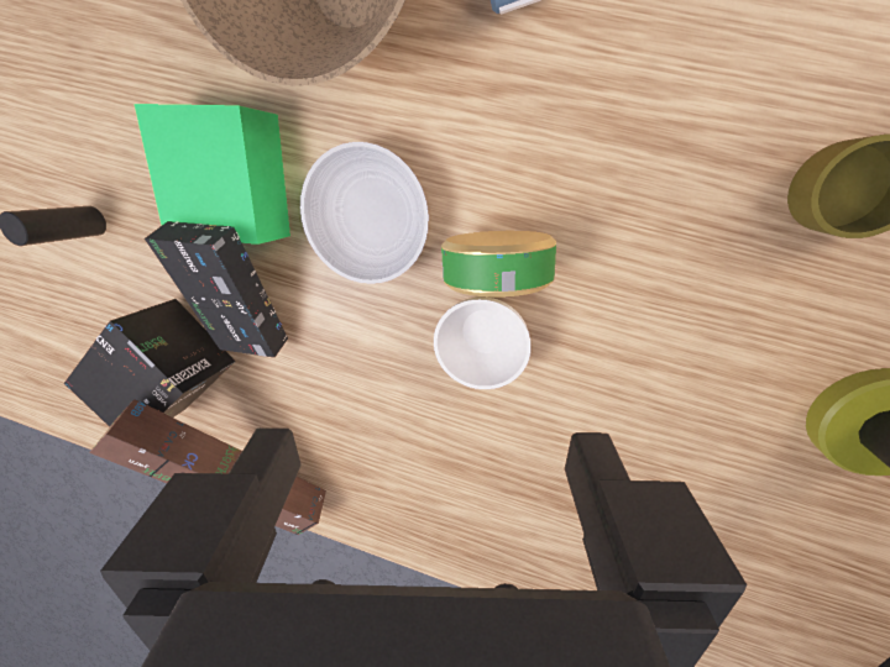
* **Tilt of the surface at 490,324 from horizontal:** 0°
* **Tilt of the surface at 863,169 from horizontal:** 0°
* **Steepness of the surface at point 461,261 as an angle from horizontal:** 30°
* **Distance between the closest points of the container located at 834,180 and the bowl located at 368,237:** 257 mm
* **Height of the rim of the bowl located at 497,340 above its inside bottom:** 34 mm
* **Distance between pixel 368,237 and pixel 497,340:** 150 mm
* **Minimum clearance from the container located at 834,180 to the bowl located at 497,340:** 200 mm
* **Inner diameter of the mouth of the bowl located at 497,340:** 76 mm
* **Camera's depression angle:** 65°
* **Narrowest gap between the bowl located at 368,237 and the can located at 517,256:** 18 mm
